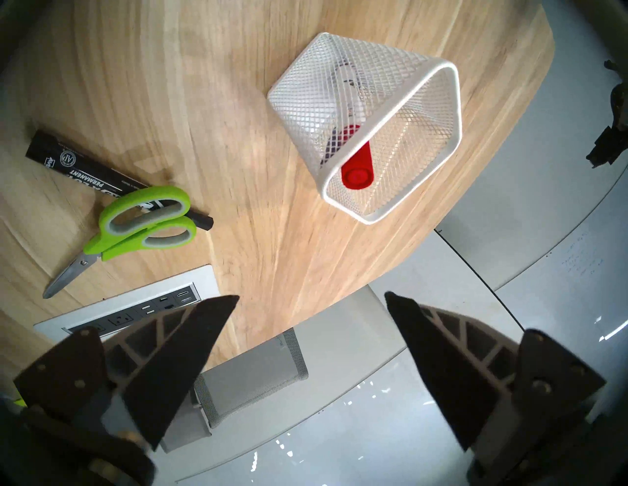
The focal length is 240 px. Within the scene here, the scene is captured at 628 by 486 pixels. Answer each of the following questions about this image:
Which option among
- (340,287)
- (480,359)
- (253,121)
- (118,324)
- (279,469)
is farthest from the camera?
(279,469)

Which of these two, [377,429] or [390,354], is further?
[390,354]

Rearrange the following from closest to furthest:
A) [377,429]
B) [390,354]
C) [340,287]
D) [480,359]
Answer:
1. [480,359]
2. [340,287]
3. [377,429]
4. [390,354]

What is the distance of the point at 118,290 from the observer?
25.0 cm

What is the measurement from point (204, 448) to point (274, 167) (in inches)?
97.83

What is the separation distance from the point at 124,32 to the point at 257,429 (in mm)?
2520

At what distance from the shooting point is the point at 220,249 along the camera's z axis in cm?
29.9

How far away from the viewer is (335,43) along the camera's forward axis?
15.5 centimetres

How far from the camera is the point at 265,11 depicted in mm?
132

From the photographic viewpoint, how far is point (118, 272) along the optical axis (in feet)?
0.760

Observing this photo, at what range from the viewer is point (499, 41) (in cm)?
25.5

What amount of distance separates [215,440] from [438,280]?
2398mm

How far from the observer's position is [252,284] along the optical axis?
418 millimetres

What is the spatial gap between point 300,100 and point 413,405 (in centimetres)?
295.6

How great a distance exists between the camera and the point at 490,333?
6.6 cm

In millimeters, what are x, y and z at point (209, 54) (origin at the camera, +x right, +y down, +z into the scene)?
(-66, -119, 137)

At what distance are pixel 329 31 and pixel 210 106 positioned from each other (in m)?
0.108

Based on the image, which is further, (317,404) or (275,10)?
(317,404)

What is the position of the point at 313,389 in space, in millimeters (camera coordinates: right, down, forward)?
(22, 1456, 2150)

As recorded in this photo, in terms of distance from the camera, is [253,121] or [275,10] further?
[253,121]

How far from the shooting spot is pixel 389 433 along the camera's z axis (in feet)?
6.568

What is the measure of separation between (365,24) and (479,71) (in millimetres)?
241

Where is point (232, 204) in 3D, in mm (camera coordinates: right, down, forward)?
(-85, -35, 251)
